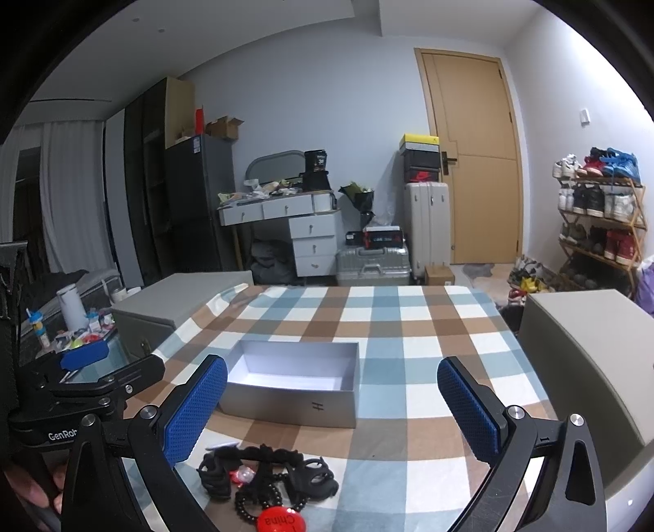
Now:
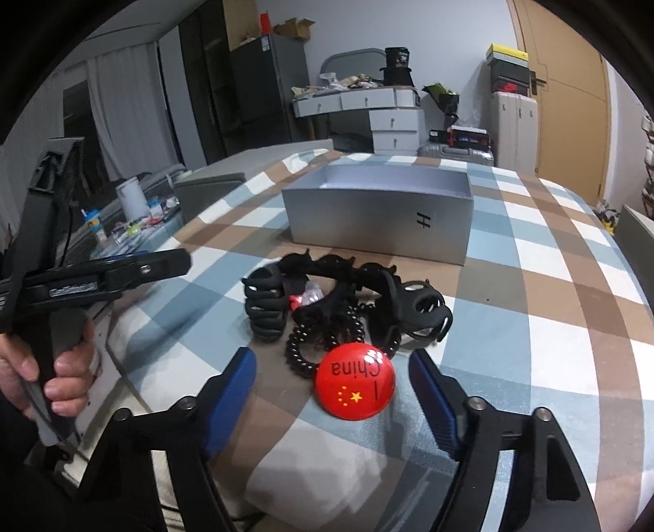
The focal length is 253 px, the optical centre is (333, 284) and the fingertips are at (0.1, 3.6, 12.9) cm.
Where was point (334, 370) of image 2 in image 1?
[266, 522]
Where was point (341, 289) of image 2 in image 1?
[263, 469]
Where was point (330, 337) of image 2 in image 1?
[261, 501]
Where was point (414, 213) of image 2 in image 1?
[310, 402]
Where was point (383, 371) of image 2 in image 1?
[296, 520]
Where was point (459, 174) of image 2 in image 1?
[350, 347]
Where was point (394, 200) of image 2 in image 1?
[294, 394]
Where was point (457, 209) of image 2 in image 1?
[342, 397]
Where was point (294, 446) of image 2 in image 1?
out of view
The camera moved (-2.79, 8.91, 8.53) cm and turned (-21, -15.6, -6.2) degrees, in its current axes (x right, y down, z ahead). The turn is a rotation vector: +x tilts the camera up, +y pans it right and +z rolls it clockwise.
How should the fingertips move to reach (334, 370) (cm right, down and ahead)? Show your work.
Match in image 1: (266, 522)
Lens distortion: too large to triangulate
Depth: about 12.7 cm
Right of the camera: about 0.0 cm
Down from the camera: about 4.5 cm
From the fingertips = (right, down, depth) - fingertips = (0.0, 4.5, 12.7) - (0.1, 3.6, 12.9) = (-0.1, 0.9, -0.2) cm
Is that point where the fingertips would close? yes
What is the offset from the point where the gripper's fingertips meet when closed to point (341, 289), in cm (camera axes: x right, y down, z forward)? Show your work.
Match in image 1: (263, 469)
Lens distortion: too large to triangulate
Depth: about 16.5 cm
Right of the camera = (x - centre x) * depth / focal length = (341 - 333) * 16.5 / 253 = 0.5 cm
Down from the camera = (y - centre y) * depth / focal length = (289 - 284) * 16.5 / 253 = 0.3 cm
From the fingertips = (right, down, depth) - fingertips = (0.5, 0.3, 16.5) - (0.1, 3.6, 12.9) = (0.4, -3.3, 3.6) cm
Is that point where the fingertips would close? no
